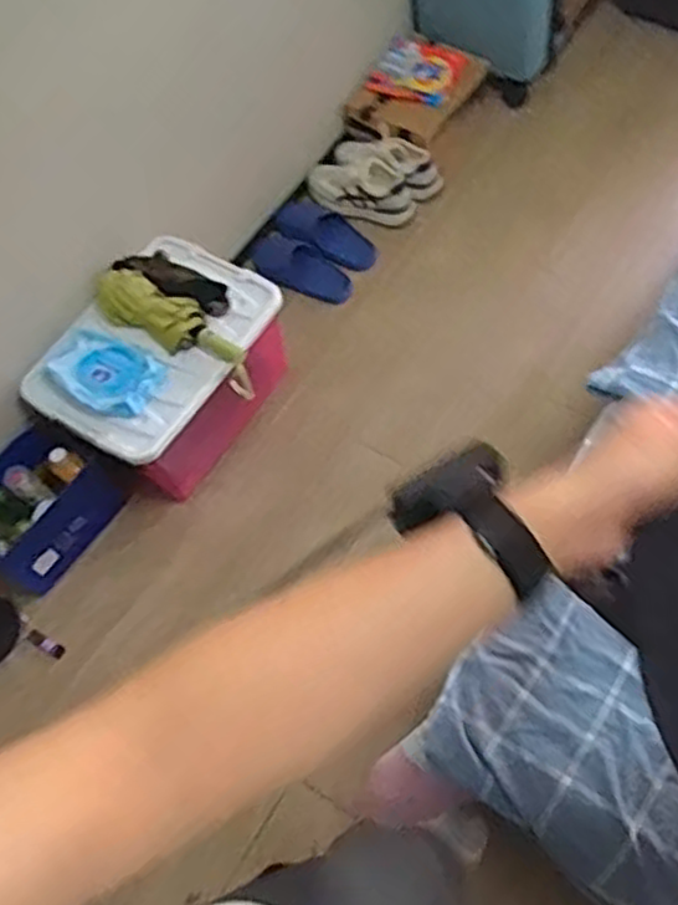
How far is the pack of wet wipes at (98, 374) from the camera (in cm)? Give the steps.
Endpoints: (53, 352), (154, 398)
Actual span ~ 20.2 cm
Apparent span = sqrt((154 - 53)**2 + (398 - 352)**2) = 111 px
Focal length ~ 840 px
Depth = focal length * actual span / apparent span = 840 * 20.2 / 111 = 152.9 cm
